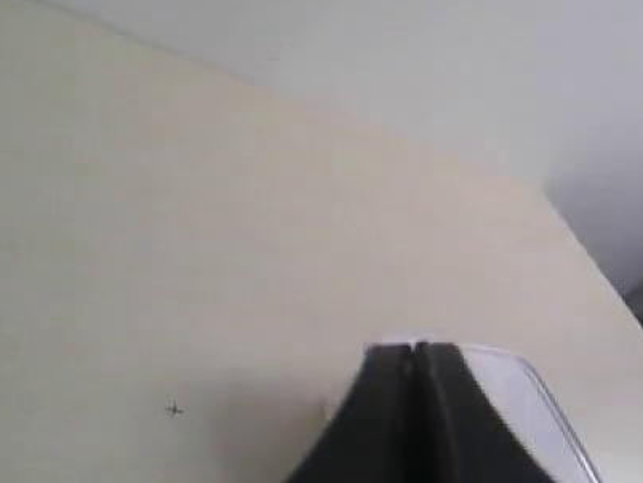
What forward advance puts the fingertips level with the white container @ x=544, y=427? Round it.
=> 33 centimeters from the fingertips.
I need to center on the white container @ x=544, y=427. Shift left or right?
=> It's right for the white container @ x=544, y=427.
